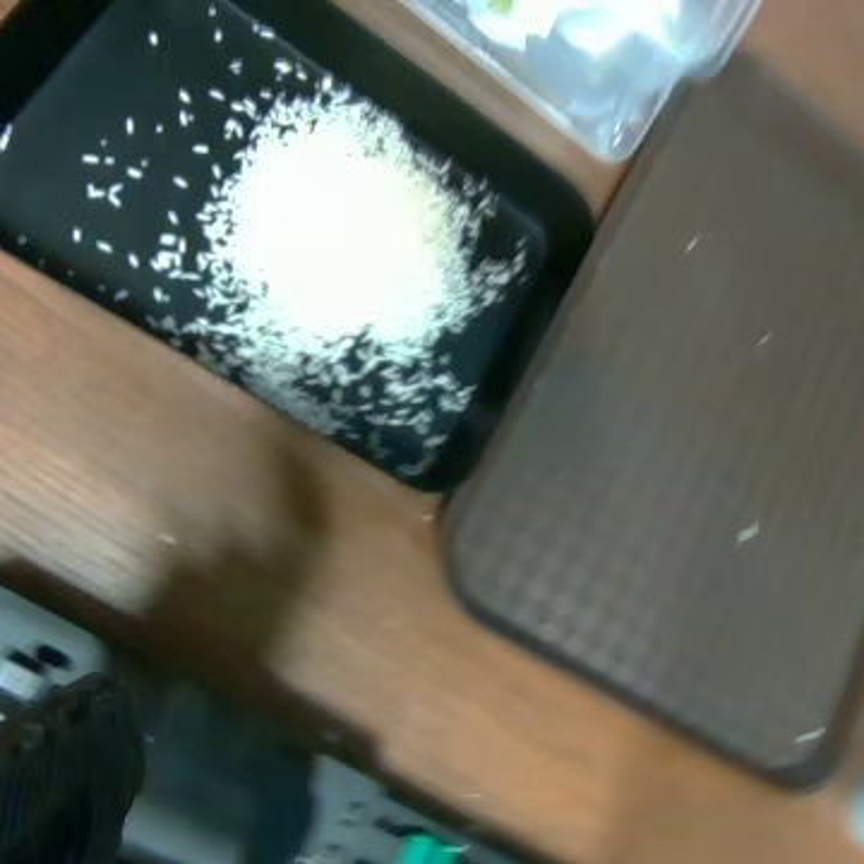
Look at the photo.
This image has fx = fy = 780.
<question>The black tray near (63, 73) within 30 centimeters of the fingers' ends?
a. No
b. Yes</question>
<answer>a</answer>
